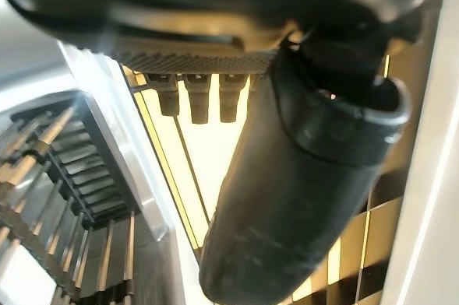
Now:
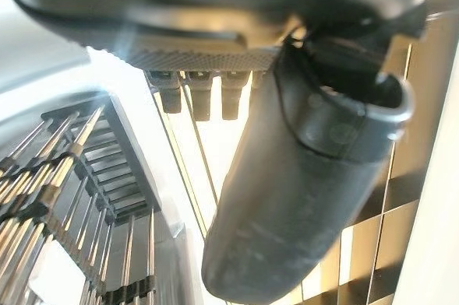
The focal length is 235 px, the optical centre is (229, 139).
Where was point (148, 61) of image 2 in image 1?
on the gripper
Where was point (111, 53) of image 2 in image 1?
on the gripper
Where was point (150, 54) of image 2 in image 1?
on the gripper
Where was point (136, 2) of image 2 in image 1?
on the gripper
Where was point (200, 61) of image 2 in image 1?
on the gripper
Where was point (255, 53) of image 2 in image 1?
on the gripper
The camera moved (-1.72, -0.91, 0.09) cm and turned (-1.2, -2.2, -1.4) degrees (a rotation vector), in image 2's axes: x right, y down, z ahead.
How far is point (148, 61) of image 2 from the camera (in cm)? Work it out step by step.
In image 1: it moves with the camera, so can't triangulate
Estimated depth ≈ 7.1 cm
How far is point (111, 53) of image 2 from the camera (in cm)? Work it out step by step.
In image 1: it moves with the camera, so can't triangulate
Estimated depth ≈ 6.5 cm
